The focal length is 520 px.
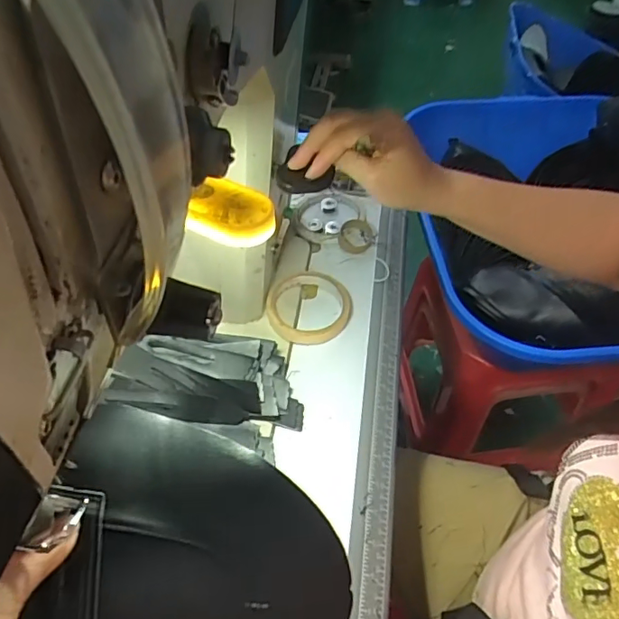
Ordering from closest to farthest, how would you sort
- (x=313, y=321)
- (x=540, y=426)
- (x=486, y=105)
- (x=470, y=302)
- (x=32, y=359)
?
1. (x=32, y=359)
2. (x=313, y=321)
3. (x=470, y=302)
4. (x=486, y=105)
5. (x=540, y=426)

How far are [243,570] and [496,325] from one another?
20.14 inches

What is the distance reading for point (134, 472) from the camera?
0.27 metres

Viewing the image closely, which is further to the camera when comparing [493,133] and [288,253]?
[493,133]

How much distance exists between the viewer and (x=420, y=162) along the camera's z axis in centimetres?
39.5

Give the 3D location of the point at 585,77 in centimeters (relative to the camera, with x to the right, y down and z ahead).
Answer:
(84.5, -71.3, 160.0)

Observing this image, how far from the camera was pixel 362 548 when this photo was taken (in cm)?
42.3

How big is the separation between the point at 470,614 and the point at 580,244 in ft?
1.06

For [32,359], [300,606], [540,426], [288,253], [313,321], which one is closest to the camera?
[32,359]

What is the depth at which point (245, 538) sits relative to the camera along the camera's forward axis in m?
0.26

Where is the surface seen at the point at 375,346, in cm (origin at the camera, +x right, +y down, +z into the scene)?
(6.9, 3.8, 54.4)

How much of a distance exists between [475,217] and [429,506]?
0.32 meters

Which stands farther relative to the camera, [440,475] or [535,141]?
[535,141]

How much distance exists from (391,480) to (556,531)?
0.18 metres

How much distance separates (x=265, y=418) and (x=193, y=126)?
1.202ft

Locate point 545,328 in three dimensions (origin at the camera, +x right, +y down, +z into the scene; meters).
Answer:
(0.299, 0.025, 0.662)

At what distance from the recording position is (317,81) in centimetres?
206.2

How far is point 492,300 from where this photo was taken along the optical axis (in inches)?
27.23

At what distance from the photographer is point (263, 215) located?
24.6 cm

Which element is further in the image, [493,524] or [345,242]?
[345,242]

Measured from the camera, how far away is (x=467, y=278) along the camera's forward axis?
2.325 feet

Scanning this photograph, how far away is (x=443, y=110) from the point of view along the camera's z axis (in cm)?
92.5

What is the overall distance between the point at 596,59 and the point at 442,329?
1.17 m
